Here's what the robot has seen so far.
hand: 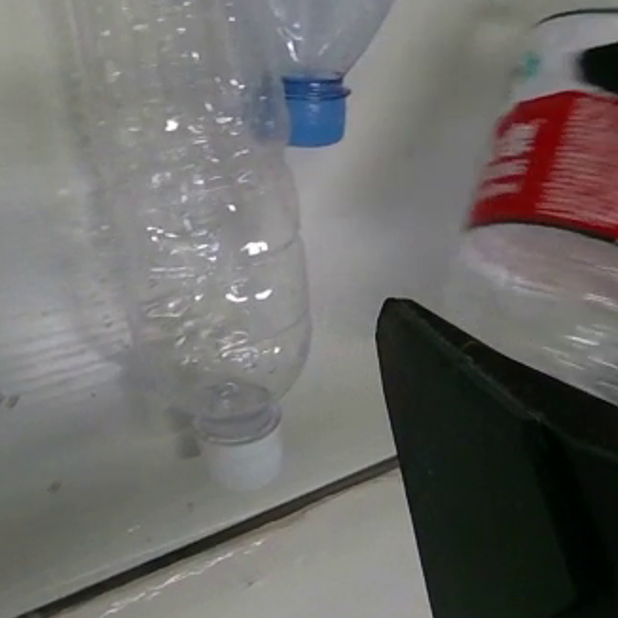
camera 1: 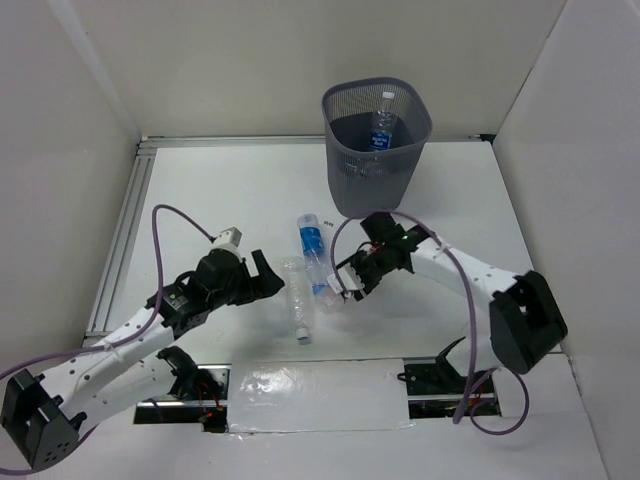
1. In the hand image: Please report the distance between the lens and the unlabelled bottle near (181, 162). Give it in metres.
About 0.260 m.
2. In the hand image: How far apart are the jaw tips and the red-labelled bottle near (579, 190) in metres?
0.144 m.
